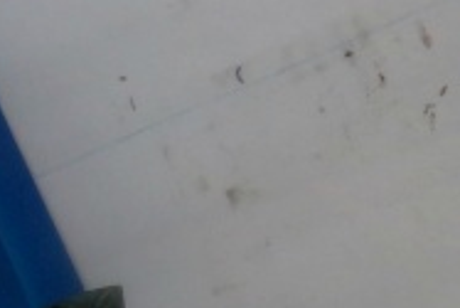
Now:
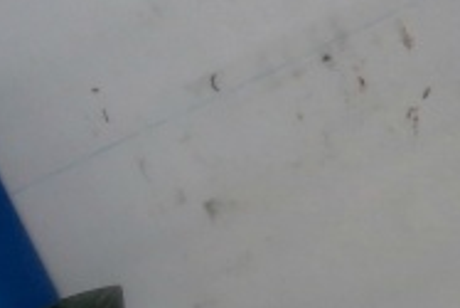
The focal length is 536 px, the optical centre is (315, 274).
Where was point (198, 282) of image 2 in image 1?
[217, 267]
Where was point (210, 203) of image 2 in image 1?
[232, 191]
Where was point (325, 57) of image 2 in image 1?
[348, 54]
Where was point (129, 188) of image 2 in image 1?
[152, 174]
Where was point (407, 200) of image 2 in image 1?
[422, 193]
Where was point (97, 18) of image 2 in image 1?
[127, 9]
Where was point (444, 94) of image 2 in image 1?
out of view
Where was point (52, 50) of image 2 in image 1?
[82, 38]
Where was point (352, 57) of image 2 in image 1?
[374, 54]
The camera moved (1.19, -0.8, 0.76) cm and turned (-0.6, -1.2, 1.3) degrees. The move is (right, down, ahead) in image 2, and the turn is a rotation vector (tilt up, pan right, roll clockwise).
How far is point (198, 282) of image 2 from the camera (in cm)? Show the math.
In image 1: (217, 267)
Lens distortion: small
Without the rotation = (217, 267) rotated by (0.6, 1.2, -1.3) degrees = (228, 264)
Disparity in x = 228 − 198 = 30 px
Pixels from centre = 228 − 315 = -87 px
Depth = (focal length × move right − pixels from centre × move ahead) ÷ disparity = (536 × 1.19 − (-87) × 0.76) ÷ 30 = (637.84 − (-66.12)) ÷ 30 = 703.96 ÷ 30 = 23.5 cm
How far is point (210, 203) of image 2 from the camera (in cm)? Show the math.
In image 1: (232, 191)
Lens distortion: small
Without the rotation = (232, 191) rotated by (0.6, 1.2, -1.3) degrees = (241, 187)
Disparity in x = 241 − 210 = 31 px
Pixels from centre = 241 − 315 = -74 px
Depth = (focal length × move right − pixels from centre × move ahead) ÷ disparity = (536 × 1.19 − (-74) × 0.76) ÷ 31 = (637.84 − (-56.24)) ÷ 31 = 694.08 ÷ 31 = 22.4 cm
